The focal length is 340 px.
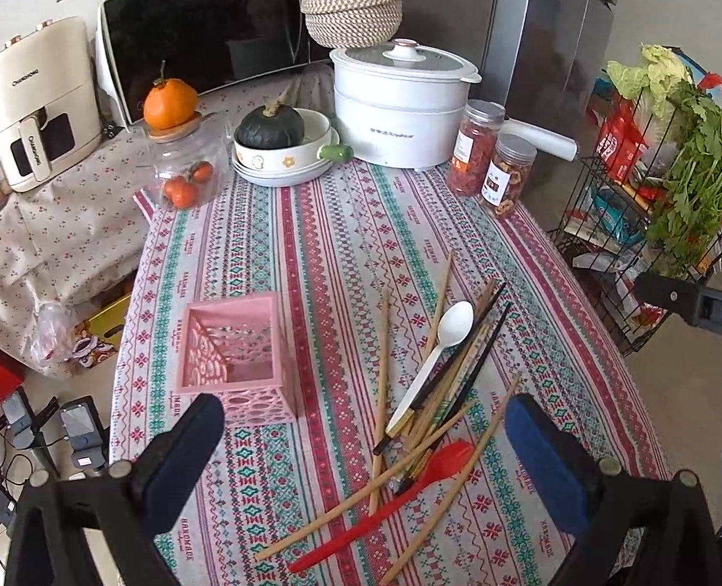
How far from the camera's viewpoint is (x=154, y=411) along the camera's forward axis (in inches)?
10.82

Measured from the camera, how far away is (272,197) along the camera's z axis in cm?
47.1

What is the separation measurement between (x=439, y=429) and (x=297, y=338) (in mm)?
167

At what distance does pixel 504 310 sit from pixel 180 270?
1.316 feet

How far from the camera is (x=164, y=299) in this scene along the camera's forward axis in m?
0.35

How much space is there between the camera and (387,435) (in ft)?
0.88

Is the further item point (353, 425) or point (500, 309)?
point (500, 309)

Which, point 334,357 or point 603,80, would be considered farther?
point 603,80

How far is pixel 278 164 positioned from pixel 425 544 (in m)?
0.48

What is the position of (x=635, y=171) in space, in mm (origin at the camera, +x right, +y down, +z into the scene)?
(425, -193, 361)

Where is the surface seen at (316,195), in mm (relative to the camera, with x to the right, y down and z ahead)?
(-65, -145, 478)

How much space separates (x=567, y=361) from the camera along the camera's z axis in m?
0.32

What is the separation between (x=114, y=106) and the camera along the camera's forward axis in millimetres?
415

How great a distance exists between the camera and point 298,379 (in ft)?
1.02

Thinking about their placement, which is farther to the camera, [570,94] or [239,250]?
[570,94]

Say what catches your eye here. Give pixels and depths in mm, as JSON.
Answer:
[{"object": "red spoon", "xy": [393, 498], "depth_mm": 243}, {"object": "pink perforated basket", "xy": [236, 357], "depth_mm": 301}, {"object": "dark squash", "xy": [283, 142], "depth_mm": 434}, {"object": "white cooker", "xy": [402, 113], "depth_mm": 429}, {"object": "white spoon", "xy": [443, 341], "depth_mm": 331}, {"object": "orange", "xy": [170, 105], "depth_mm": 342}]

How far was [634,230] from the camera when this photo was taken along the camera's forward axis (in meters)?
0.41

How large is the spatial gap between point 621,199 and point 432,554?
1.838 ft
